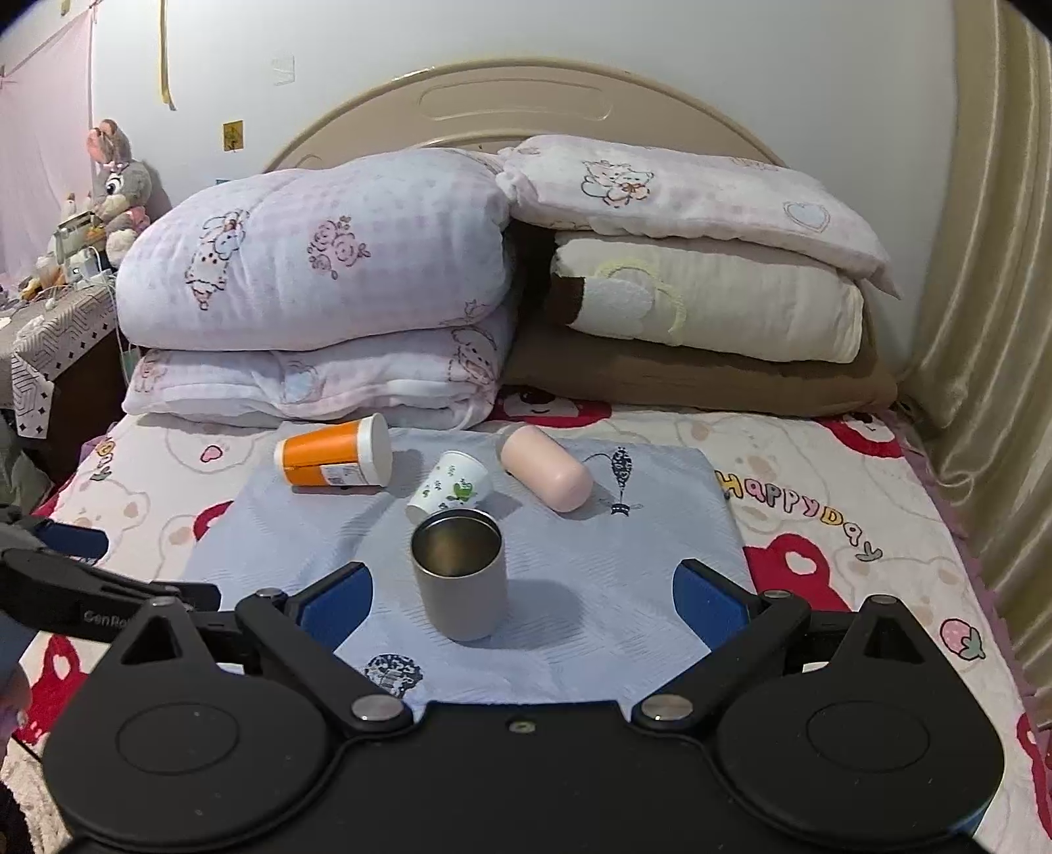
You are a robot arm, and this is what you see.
- which is nearer, the pink cup at (x=531, y=454) or the taupe cup at (x=458, y=546)
(a) the pink cup
(b) the taupe cup
- (b) the taupe cup
- which is nearer, the cloth at (x=590, y=627) or the cartoon-print blanket at (x=838, y=523)
(a) the cartoon-print blanket
(b) the cloth
- (b) the cloth
- What's the real length of the pink cup at (x=531, y=454), longest dimension?
(a) 8.2 cm
(b) 11.7 cm
- (b) 11.7 cm
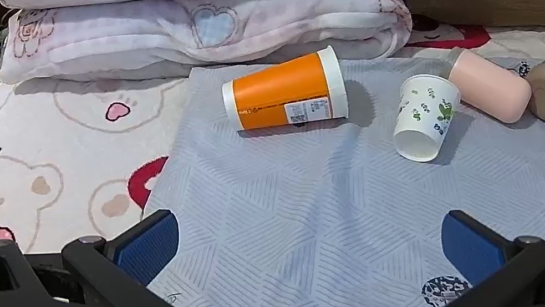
- which is nearer, the orange cup at (x=305, y=89) or the blue-grey cloth at (x=307, y=226)
(a) the orange cup
(b) the blue-grey cloth
- (b) the blue-grey cloth
- What's the real length of the orange cup at (x=305, y=89), longest dimension?
(a) 13.5 cm
(b) 6.9 cm
(c) 26.3 cm
(d) 3.6 cm
- (a) 13.5 cm
